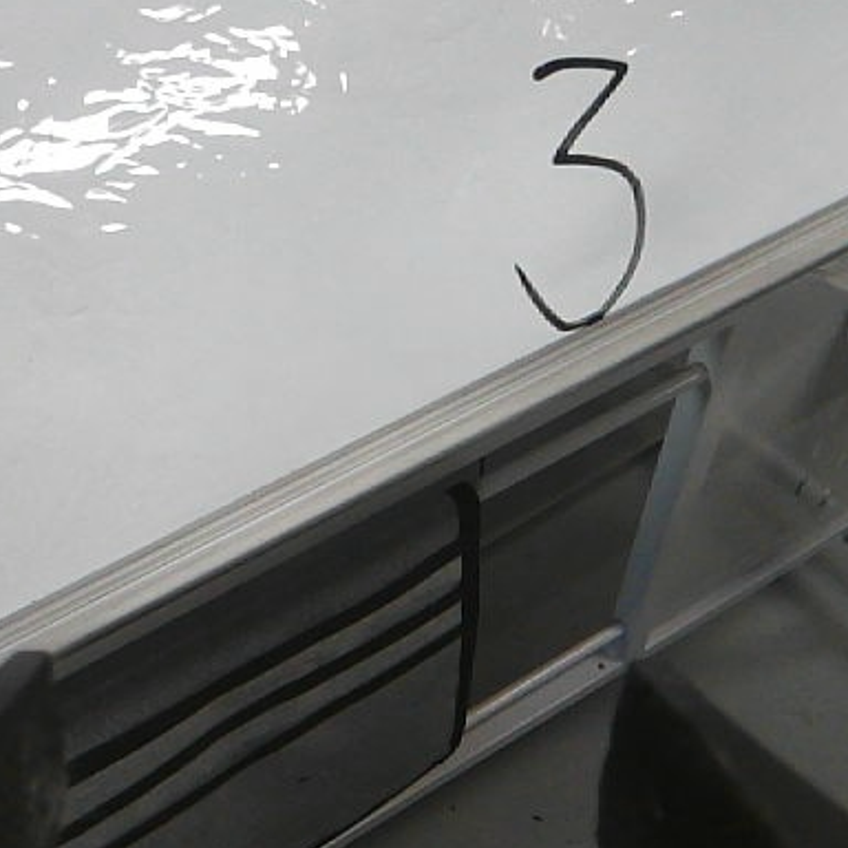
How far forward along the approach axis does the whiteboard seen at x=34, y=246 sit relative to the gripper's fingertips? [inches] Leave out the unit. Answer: 8.4
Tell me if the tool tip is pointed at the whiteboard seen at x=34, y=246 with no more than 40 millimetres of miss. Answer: no
